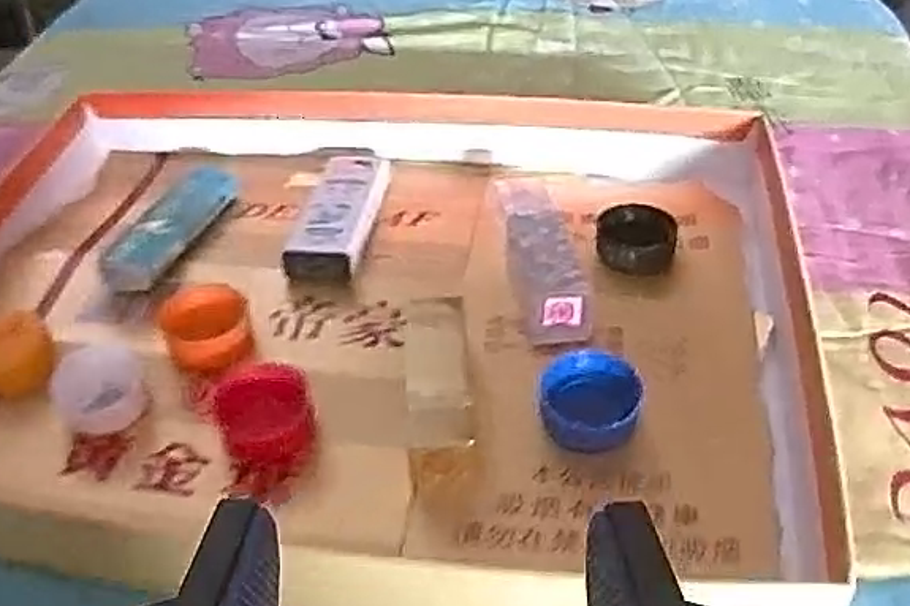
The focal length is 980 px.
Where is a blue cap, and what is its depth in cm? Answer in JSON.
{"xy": [584, 393], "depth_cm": 28.9}
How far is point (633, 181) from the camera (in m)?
0.392
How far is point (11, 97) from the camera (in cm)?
50.5
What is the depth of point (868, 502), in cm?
25.9
